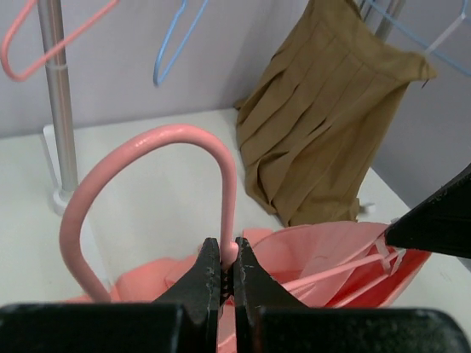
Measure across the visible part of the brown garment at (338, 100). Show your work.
Real size ≈ 34.1 cm
Edges: (263, 206), (381, 41)
Apparent size = sqrt((381 - 263)^2 + (206 - 41)^2) = 203 px
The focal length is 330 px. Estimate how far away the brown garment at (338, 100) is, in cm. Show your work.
Distance = focal length * real size / apparent size = 330 * 34.1 / 203 = 55.4 cm
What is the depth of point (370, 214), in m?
0.710
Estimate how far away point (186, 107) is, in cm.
79.7
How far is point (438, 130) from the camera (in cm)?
72.7
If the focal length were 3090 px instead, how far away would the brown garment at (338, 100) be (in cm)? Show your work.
Distance = focal length * real size / apparent size = 3090 * 34.1 / 203 = 519.1 cm
